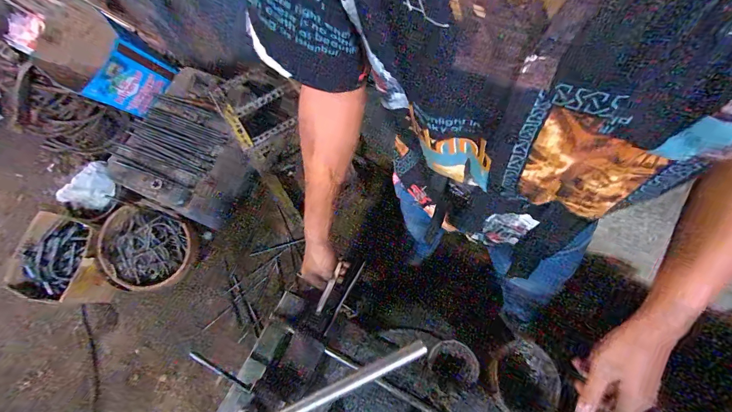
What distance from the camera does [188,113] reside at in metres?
1.164

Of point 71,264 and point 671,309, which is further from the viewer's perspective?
point 71,264

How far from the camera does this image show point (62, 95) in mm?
1479

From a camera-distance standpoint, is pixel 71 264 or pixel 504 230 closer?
pixel 504 230

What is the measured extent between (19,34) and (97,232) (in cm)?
119.6

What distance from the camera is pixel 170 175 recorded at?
111.4 centimetres

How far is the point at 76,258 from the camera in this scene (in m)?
1.203

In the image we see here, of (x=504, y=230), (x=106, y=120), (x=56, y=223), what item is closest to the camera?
(x=504, y=230)

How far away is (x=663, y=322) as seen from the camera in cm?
34.9

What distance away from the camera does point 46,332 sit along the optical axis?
1126 mm

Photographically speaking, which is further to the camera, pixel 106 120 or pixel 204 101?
pixel 106 120

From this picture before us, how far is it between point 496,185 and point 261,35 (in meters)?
0.275

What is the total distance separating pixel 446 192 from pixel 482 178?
0.443ft

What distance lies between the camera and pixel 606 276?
1.913 ft

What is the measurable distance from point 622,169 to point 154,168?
124.1 cm

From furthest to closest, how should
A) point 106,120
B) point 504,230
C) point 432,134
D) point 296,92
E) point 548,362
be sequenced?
point 106,120
point 296,92
point 548,362
point 504,230
point 432,134

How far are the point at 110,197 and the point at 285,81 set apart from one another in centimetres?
85.4

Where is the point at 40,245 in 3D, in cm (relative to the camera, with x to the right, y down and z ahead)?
(-114.9, 13.9, 117.7)

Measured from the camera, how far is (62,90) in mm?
1474

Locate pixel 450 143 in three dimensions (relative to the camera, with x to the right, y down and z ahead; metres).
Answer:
(0.082, -0.061, 0.324)

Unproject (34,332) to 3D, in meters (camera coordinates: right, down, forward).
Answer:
(-1.092, 0.416, 1.099)

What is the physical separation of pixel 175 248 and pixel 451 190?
1181 millimetres

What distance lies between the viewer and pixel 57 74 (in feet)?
4.814
